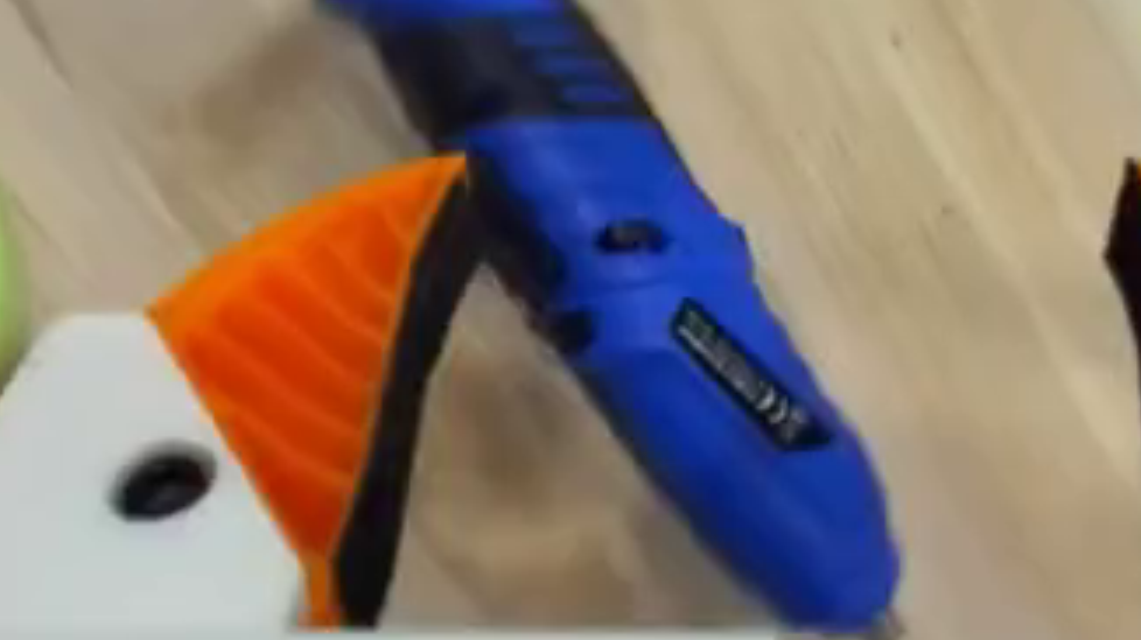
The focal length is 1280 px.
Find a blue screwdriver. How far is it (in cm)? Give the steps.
Location: (624, 365)
Edges: (542, 334), (716, 210)
Apparent size = sqrt((716 - 542)^2 + (334 - 210)^2) = 214 px
Actual size: about 5.1 cm
Depth = focal length * actual size / apparent size = 1280 * 5.1 / 214 = 30.5 cm
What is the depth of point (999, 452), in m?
0.391
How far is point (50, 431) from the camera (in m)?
0.149
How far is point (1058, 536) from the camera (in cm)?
39.7
